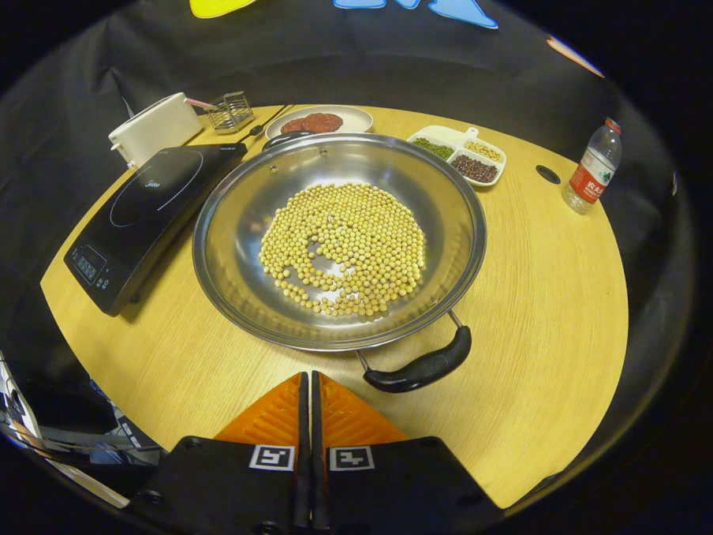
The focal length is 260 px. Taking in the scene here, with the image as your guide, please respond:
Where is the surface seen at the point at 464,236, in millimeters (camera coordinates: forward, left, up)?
(213, -98, 31)

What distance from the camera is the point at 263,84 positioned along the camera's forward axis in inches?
18.99

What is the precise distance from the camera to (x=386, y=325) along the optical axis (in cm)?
20.1

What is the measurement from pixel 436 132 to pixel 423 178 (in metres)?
0.238

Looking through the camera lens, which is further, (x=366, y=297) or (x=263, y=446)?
(x=366, y=297)

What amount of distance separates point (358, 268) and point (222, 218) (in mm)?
153

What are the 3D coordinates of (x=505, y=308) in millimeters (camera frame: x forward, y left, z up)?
(231, -159, -47)

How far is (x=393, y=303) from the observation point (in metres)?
0.229

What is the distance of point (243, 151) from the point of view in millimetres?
335

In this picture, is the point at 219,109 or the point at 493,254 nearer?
the point at 493,254

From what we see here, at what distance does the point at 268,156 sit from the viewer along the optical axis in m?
0.258

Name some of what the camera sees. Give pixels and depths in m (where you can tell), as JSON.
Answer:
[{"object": "steel pot", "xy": [248, 217], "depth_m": 0.259}, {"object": "white toaster", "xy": [156, 128], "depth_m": 0.359}, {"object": "wire holder", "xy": [232, 112]}, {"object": "water bottle", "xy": [590, 174]}, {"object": "wooden table", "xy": [546, 312]}, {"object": "black induction cooktop", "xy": [152, 209], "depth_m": 0.263}]

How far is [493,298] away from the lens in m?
0.239

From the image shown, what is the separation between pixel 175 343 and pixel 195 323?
0.038 metres

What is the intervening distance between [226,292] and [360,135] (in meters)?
0.249

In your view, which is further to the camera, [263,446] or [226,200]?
[226,200]

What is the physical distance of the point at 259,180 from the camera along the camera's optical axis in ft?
0.862

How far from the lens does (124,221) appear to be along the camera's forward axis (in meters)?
0.256
